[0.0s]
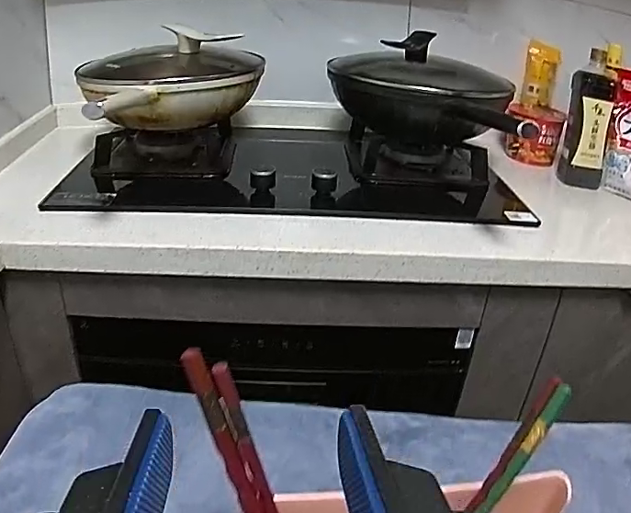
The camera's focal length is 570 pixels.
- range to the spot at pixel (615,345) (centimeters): 83.3
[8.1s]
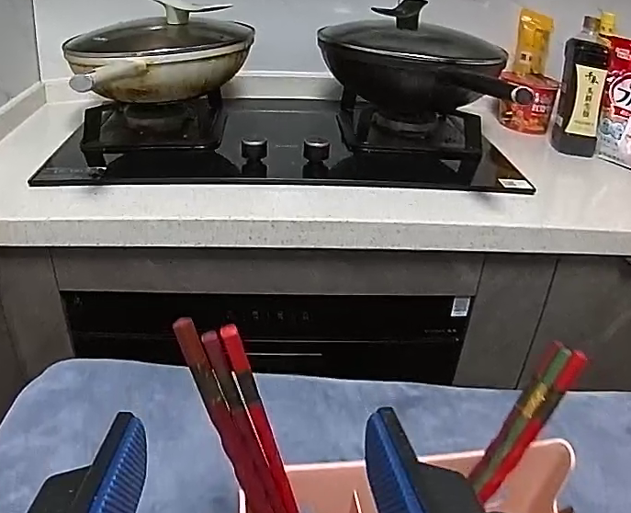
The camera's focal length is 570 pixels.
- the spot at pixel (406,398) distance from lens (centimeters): 52.0
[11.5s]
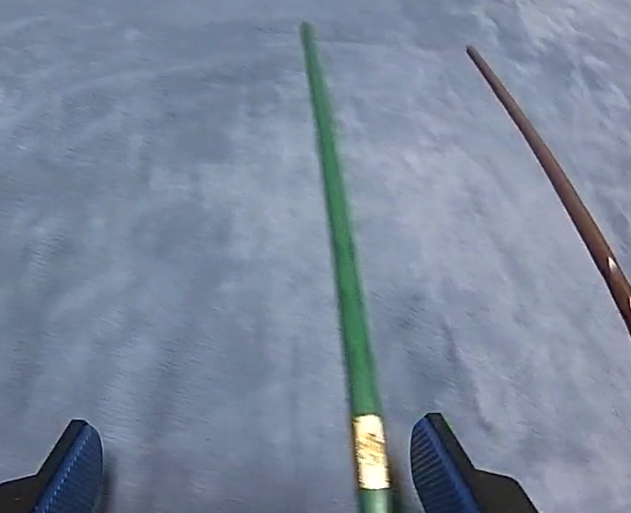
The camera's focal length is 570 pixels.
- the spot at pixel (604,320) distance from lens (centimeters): 18.3
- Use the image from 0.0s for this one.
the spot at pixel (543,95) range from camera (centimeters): 117.7
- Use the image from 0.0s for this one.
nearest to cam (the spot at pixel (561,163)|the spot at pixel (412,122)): spot at pixel (412,122)
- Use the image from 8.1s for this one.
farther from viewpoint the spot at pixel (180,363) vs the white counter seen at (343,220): spot at pixel (180,363)
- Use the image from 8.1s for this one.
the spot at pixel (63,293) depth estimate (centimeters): 74.9
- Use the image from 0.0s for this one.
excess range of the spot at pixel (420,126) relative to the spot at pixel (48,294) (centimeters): 13.2
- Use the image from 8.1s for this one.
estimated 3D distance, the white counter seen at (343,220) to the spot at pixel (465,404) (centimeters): 28.5
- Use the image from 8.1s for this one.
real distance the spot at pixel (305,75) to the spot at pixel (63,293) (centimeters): 71.0
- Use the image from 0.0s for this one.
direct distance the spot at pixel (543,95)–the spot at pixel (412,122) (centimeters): 51.4
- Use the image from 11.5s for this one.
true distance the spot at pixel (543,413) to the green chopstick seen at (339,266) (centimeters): 7.9
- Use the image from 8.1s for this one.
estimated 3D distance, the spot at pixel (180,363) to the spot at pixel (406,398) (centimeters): 41.9
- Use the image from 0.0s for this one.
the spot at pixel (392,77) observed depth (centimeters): 83.2
